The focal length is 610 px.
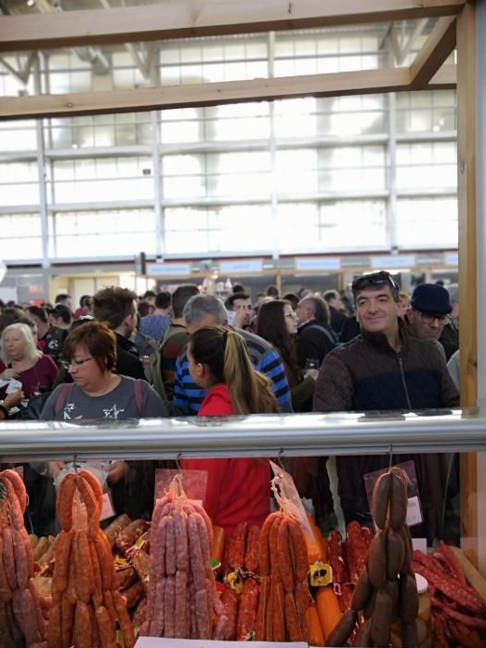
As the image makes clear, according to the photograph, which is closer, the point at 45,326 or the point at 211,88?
the point at 211,88

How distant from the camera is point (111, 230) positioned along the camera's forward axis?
22.8m

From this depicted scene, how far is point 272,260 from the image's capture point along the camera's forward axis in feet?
57.5

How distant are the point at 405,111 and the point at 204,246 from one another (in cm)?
904

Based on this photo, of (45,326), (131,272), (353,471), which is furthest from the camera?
(131,272)

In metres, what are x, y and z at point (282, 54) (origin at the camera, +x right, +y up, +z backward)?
(1.46, 10.11, -22.71)

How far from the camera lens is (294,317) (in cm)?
455

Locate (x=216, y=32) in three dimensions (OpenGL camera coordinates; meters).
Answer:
(-0.08, 0.91, -1.89)

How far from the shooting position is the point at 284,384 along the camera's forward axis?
11.0 ft

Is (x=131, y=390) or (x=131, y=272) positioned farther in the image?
(x=131, y=272)

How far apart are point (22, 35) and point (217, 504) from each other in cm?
154

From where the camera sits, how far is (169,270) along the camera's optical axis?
16.1m

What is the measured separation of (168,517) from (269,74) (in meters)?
21.8

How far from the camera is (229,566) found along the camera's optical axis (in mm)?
1541

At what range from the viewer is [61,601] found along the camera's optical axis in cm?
129

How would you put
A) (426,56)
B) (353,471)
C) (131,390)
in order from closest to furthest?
(353,471) → (426,56) → (131,390)

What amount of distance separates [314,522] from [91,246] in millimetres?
22414

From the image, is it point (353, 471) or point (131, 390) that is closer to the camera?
point (353, 471)

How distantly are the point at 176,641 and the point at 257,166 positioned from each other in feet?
73.0

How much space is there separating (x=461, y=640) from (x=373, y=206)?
22154 mm

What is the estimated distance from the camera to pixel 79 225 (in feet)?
75.6

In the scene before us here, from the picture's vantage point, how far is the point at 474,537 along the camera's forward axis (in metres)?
1.65

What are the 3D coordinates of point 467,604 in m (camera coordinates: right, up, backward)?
(0.54, -0.67, -1.45)
